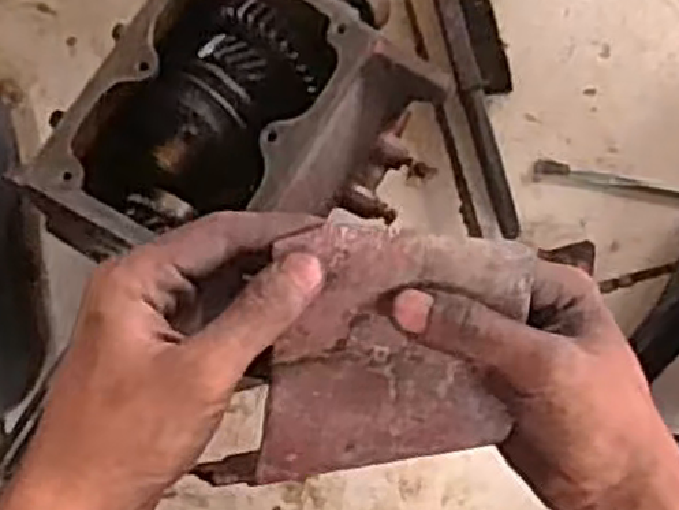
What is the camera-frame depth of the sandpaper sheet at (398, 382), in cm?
41.0
